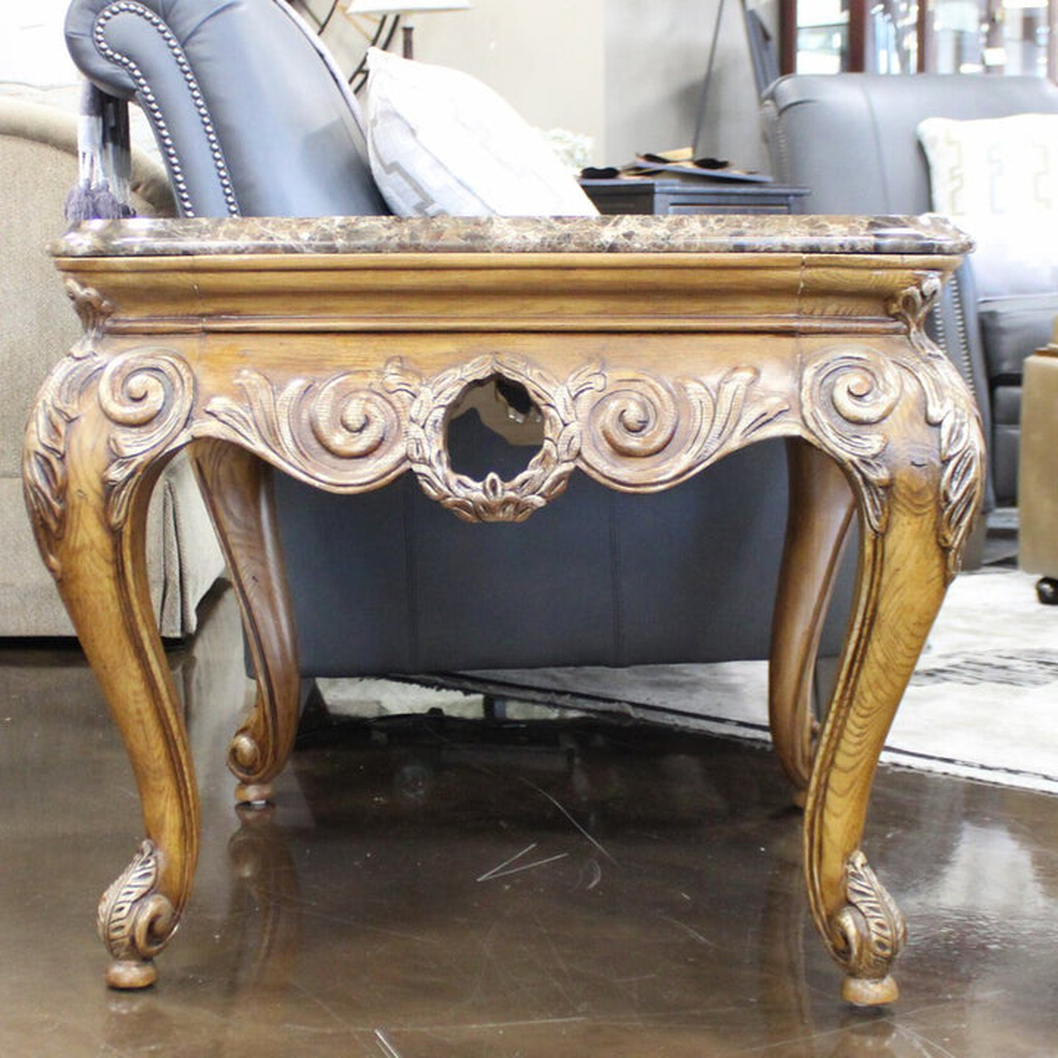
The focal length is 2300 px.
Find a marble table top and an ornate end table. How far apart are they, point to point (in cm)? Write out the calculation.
Marble table top: at (522, 237), depth: about 175.1 cm
Ornate end table: at (606, 400), depth: about 179.9 cm
Offset across the image: about 13.8 cm
Depth offset = 179.9 - 175.1 = 4.8 cm
Total distance = sqrt(offset across the image^2 + depth offset^2) = sqrt(13.8^2 + 4.8^2) = 14.6 cm
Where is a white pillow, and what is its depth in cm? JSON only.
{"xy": [457, 146], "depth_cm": 204.8}
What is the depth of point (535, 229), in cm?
175.5
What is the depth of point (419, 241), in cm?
175.5
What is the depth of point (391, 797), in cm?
239.9
